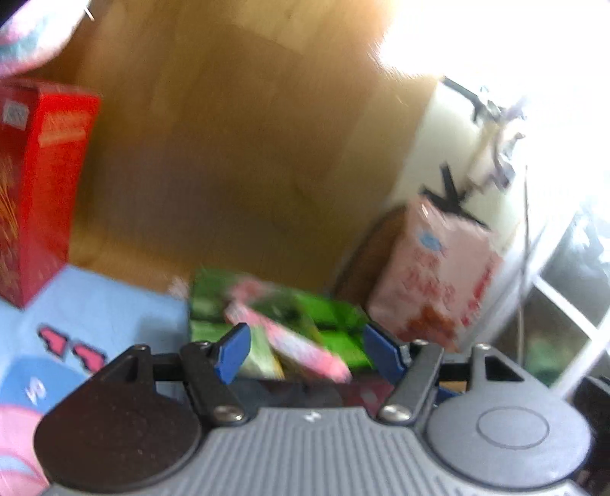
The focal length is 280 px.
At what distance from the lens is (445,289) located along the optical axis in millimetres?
382

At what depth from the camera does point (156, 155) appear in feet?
0.856

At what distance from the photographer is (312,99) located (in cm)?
27.3

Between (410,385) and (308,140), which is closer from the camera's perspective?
(410,385)

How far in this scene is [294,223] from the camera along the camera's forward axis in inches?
13.95

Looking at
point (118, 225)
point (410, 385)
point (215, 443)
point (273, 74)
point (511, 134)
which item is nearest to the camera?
point (215, 443)

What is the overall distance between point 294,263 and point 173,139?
0.227m

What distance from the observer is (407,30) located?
0.259 m

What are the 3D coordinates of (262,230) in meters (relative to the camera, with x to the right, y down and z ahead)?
(-0.062, -0.040, 0.349)

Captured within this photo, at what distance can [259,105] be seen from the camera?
0.263m

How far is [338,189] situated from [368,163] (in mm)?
50

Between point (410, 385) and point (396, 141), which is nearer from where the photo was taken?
point (410, 385)

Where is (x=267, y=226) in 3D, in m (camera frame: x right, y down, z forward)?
(-0.055, -0.045, 0.347)

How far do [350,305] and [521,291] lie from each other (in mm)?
264

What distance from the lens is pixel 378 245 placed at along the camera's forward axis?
0.411 m

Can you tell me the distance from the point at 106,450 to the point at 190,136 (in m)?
0.296

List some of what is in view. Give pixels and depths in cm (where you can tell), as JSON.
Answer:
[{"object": "red carton", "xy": [34, 191]}, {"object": "wooden board", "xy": [229, 153], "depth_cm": 28.3}, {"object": "blue cartoon cloth", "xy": [107, 305], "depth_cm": 24.3}]

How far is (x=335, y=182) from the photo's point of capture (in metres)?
0.331
